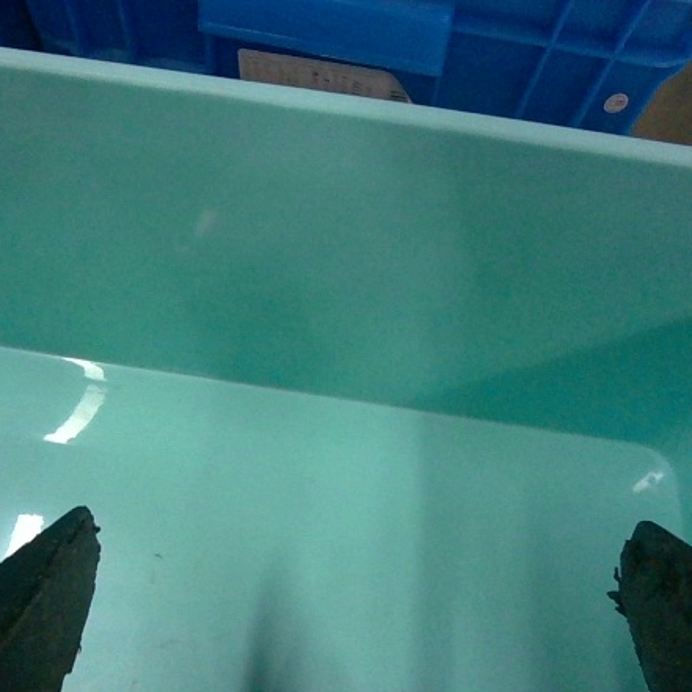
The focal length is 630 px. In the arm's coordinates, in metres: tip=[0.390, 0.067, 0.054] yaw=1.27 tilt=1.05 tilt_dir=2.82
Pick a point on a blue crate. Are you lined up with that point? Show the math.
Blue crate: at (582, 63)
Where the gripper would land if it went straight down: (325, 619)
Gap right in the picture: about 0.108 m
Gap up in the picture: about 0.224 m
Picture right, in the arm's axes = (cos(yaw), sin(yaw)) = (cos(1.27), sin(1.27)) = (0.296, 0.955)
Picture up, in the arm's axes = (-sin(yaw), cos(yaw)) = (-0.955, 0.296)
Move = gap right * picture right + gap up * picture up = 0.108 * (0.296, 0.955) + 0.224 * (-0.955, 0.296) = (-0.182, 0.169) m
Goal = tip + move = (0.390, 0.067) + (-0.182, 0.169) = (0.208, 0.236) m
Length of the move = sqrt((-0.182)^2 + 0.169^2) = 0.248 m
Lined up (within 0.02 m)? 0.248 >= 0.02, so no
